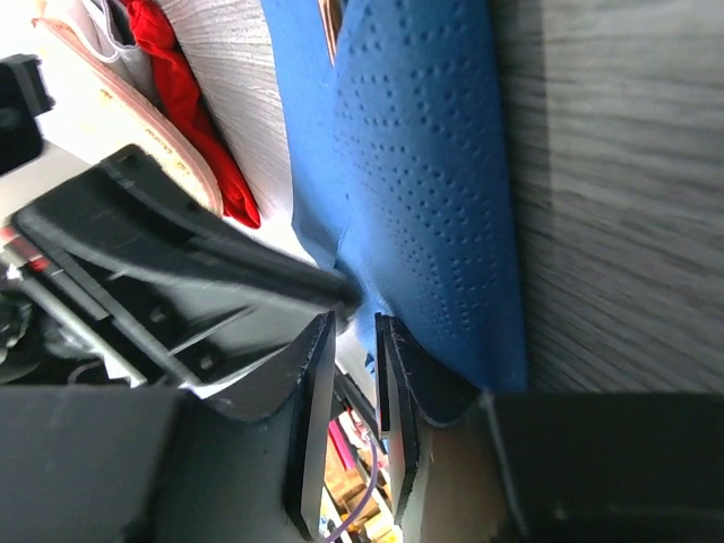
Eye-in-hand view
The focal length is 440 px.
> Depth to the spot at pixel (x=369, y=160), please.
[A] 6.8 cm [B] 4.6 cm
A
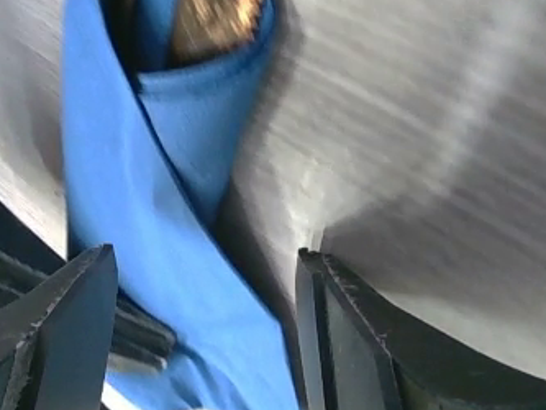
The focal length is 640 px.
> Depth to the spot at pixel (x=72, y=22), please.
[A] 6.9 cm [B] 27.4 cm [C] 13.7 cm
C
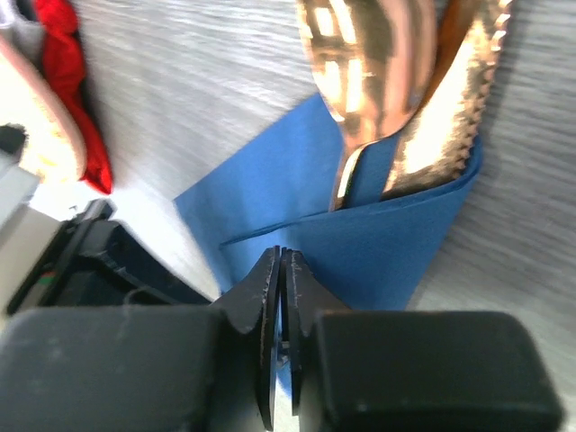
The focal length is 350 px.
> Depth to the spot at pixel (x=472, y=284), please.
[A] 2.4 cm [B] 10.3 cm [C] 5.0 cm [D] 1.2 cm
B
